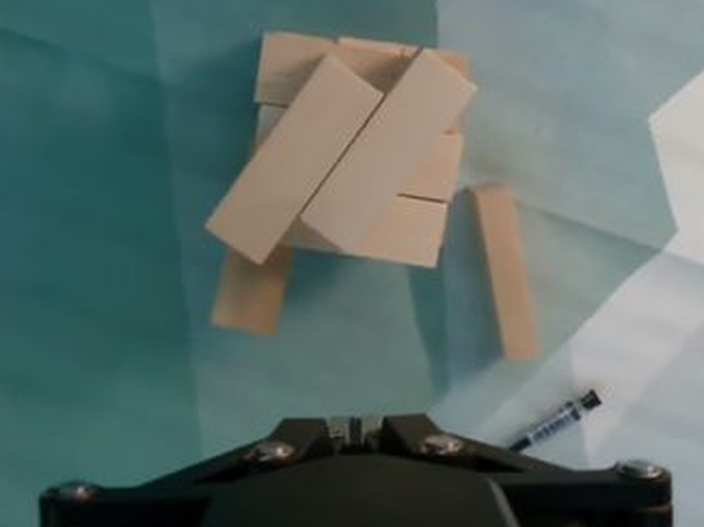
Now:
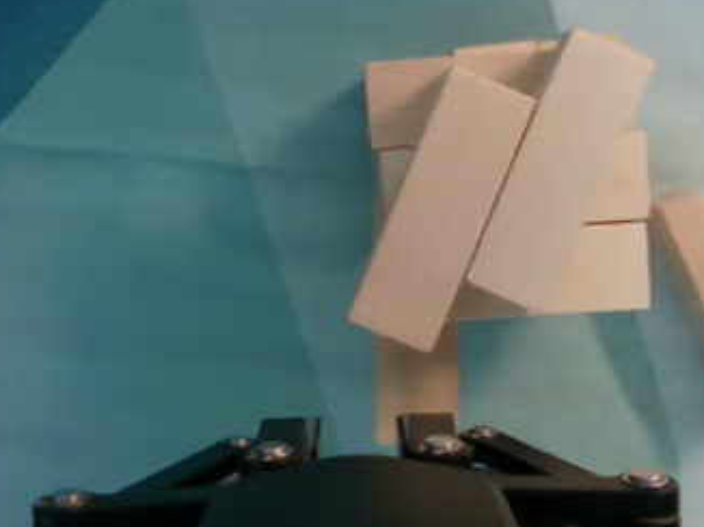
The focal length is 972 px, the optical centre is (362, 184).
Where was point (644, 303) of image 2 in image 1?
[433, 263]
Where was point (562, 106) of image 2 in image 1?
[401, 104]
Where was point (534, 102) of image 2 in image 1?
[381, 96]
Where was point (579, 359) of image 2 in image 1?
[391, 296]
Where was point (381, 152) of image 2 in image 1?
[261, 105]
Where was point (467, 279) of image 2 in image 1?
[300, 217]
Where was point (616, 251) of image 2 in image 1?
[421, 220]
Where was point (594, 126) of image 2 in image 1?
[421, 125]
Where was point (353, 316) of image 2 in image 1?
[208, 225]
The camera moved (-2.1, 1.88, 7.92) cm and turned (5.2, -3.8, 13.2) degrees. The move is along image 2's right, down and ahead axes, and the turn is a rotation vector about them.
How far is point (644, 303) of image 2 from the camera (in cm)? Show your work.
Match in image 1: (433, 263)
Lens distortion: small
Corrected for the turn = (433, 263) rotated by (-5.2, 3.8, -13.2) degrees = (526, 327)
Disparity in x = 526 − 644 = -118 px
Pixels from centre = 526 − 362 = 164 px
Depth = (focal length × move right − pixels from centre × move ahead) ÷ disparity = (972 × (-2.1) − 164 × 7.92) ÷ (-118) = (-2041.2 − 1298.88) ÷ (-118) = -3340.08 ÷ (-118) = 28.3 cm
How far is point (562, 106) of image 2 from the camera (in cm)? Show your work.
Match in image 1: (401, 104)
Lens distortion: small
Corrected for the turn = (401, 104) rotated by (-5.2, 3.8, -13.2) degrees = (456, 177)
Disparity in x = 456 − 562 = -106 px
Pixels from centre = 456 − 362 = 94 px
Depth = (focal length × move right − pixels from centre × move ahead) ÷ disparity = (972 × (-2.1) − 94 × 7.92) ÷ (-106) = (-2041.2 − 744.48) ÷ (-106) = -2785.68 ÷ (-106) = 26.3 cm
